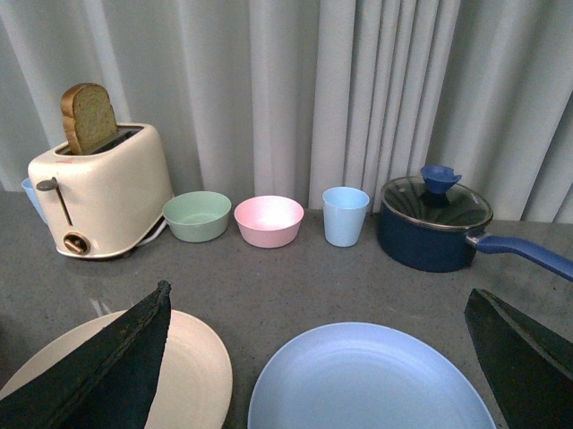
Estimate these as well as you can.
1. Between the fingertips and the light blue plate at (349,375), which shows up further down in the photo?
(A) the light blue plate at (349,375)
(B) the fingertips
(A)
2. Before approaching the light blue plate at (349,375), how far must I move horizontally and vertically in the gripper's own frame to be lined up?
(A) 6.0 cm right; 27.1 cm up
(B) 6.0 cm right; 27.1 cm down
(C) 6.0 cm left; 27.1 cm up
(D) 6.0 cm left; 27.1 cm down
(B)
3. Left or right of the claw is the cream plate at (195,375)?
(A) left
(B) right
(A)
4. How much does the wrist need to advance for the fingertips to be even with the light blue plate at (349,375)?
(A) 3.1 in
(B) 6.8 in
(B)
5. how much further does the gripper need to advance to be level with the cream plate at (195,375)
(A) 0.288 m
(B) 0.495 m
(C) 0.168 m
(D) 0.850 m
(C)
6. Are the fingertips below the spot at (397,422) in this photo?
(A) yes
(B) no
(B)
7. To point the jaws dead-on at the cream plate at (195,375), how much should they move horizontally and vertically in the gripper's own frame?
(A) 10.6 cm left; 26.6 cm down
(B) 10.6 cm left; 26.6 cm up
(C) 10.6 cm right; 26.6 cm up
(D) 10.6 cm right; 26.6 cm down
(A)
